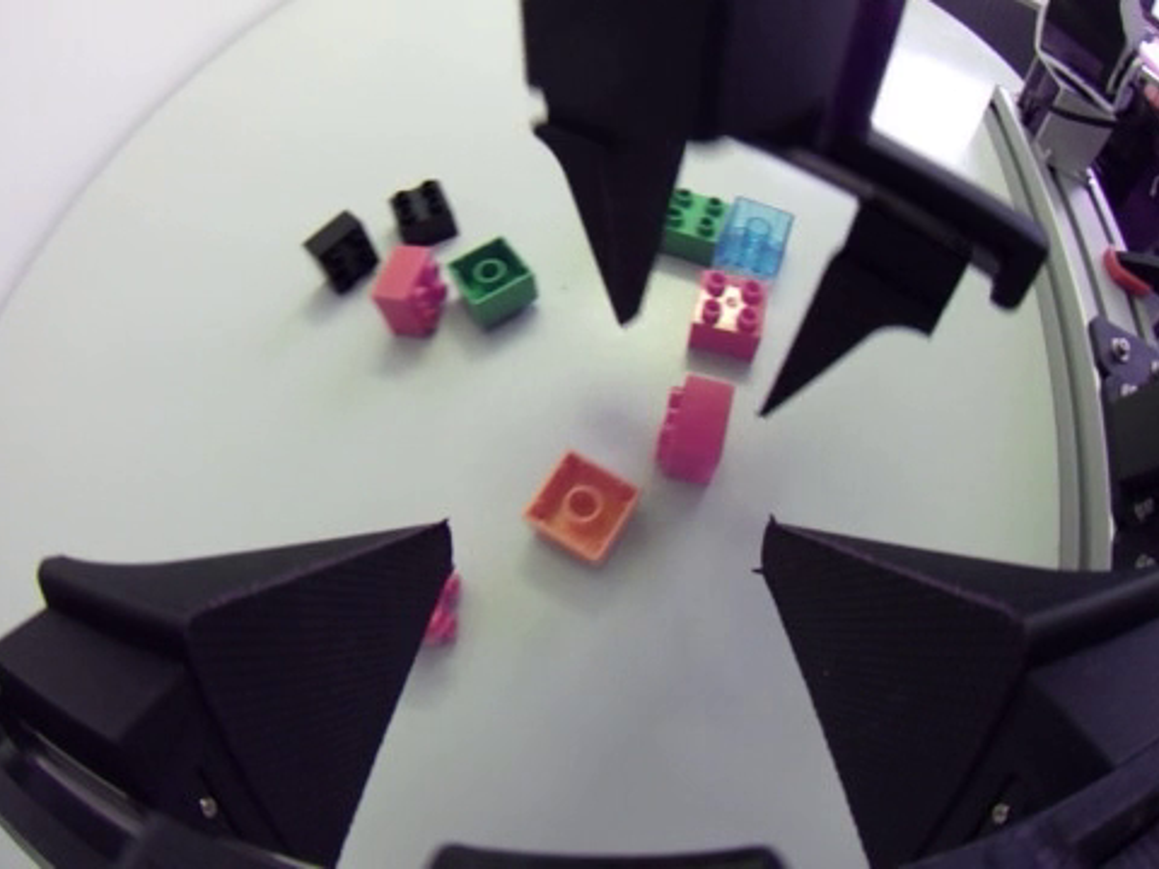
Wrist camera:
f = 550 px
Seen from the camera, does reaching the blue brick @ x=754, y=240 from its left put the hand between the small green brick @ x=496, y=281 and the blue brick @ x=754, y=240?
yes
To touch the small green brick @ x=496, y=281 and then the blue brick @ x=754, y=240, should the gripper travel to the left or right?
right
